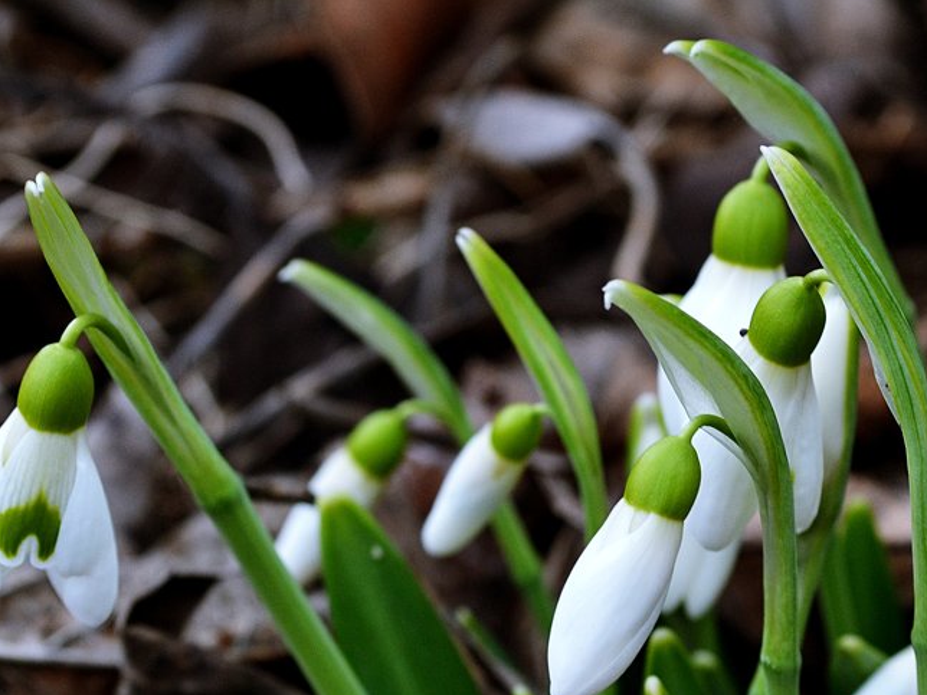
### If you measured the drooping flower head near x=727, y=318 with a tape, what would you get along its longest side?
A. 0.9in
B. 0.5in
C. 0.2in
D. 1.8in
D

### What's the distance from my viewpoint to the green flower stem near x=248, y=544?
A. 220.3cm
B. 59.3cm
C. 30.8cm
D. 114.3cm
C

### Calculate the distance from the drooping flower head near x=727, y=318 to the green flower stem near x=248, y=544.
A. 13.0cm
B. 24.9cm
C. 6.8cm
C

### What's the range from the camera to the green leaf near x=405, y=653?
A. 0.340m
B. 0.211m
A

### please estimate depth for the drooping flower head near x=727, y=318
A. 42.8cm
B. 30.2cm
B

